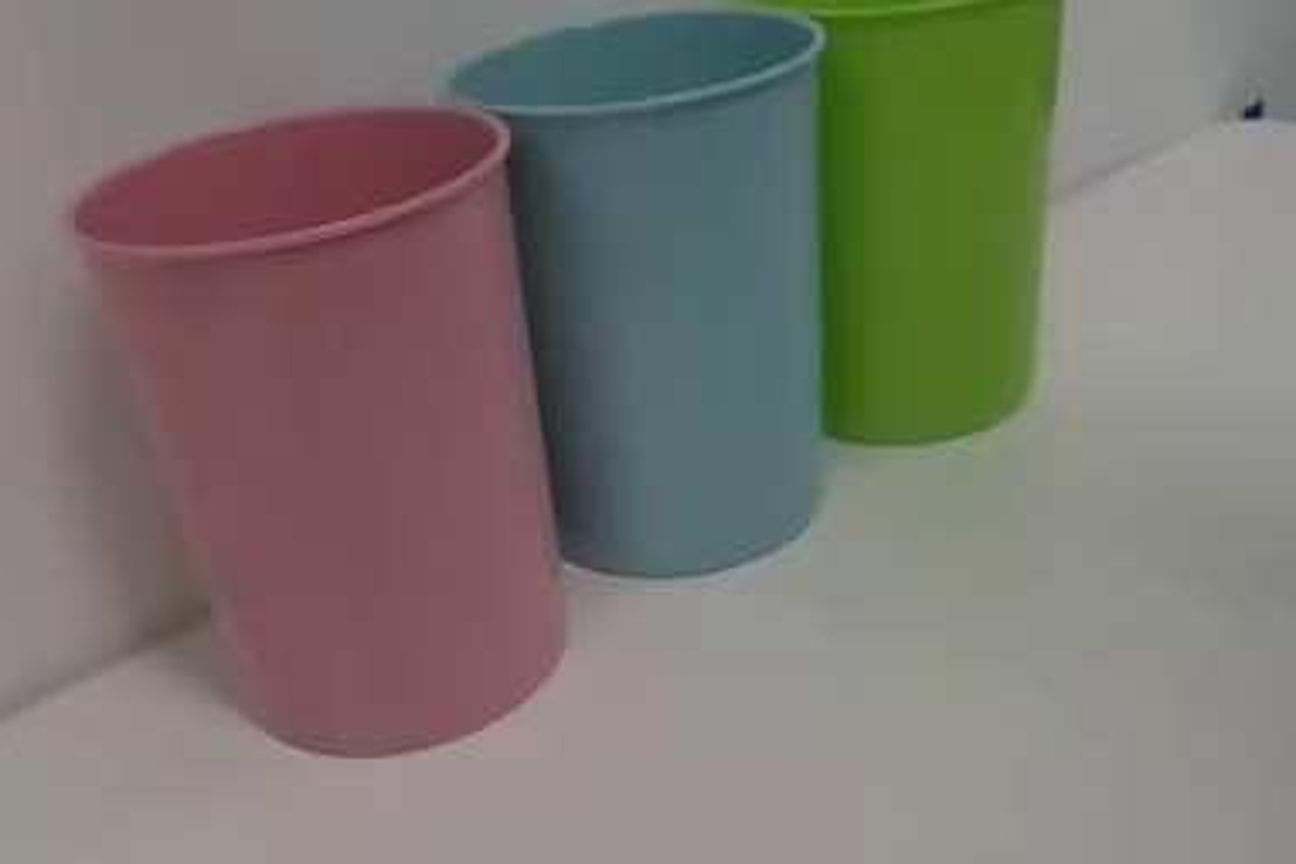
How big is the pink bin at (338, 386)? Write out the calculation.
Physical size ≈ 26.7 cm
Edges: (282, 123), (361, 754)
Size in pixels = √((361 - 282)² + (754 - 123)²) = 636 px
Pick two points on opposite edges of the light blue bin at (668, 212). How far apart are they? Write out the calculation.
Physical size ≈ 26.6 cm
Edges: (627, 18), (757, 557)
Size in pixels = √((757 - 627)² + (557 - 18)²) = 554 px
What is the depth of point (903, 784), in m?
0.502
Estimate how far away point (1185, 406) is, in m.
0.704
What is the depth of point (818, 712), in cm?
54.3
